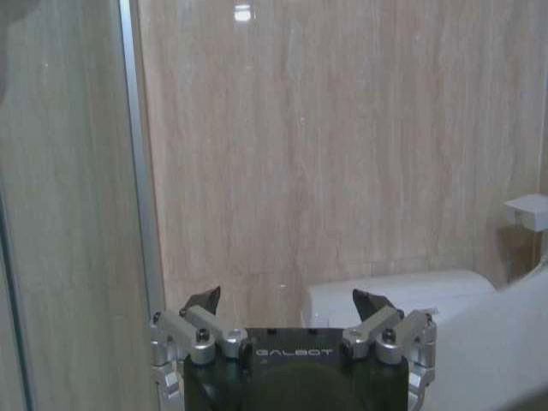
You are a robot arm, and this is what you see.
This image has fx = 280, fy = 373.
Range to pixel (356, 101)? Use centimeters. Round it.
The depth is 72 cm.
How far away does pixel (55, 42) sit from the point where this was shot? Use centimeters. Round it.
Roughly 68 cm.
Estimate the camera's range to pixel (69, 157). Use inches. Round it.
About 28 in.
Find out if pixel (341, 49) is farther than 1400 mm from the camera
no
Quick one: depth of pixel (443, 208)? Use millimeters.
I'd estimate 768 mm.
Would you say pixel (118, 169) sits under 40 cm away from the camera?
no
